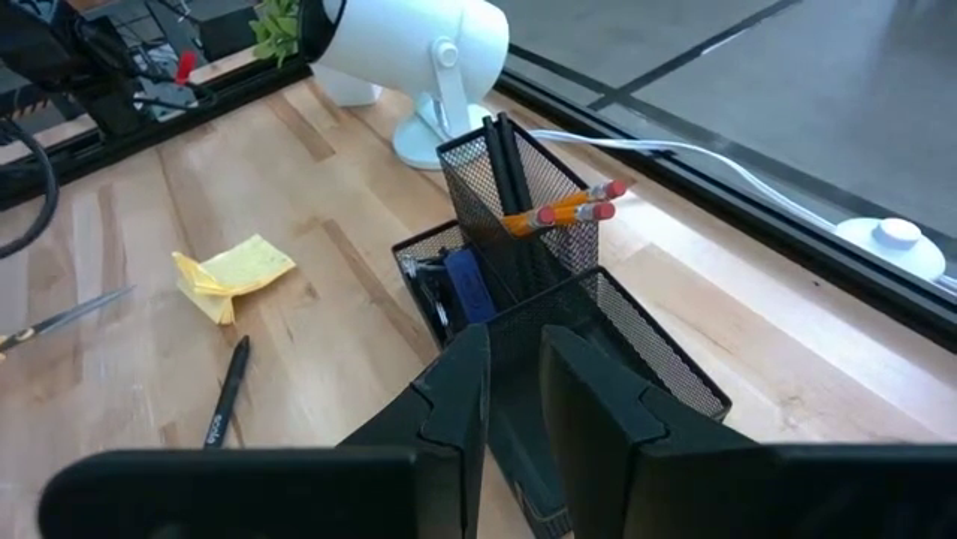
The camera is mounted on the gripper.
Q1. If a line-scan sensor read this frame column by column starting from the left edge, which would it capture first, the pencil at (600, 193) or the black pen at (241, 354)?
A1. the black pen

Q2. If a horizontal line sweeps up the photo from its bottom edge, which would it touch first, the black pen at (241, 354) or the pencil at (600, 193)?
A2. the black pen

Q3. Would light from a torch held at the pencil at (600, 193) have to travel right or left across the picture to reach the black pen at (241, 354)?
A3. left

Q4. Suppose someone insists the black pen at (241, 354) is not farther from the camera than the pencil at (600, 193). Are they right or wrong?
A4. wrong

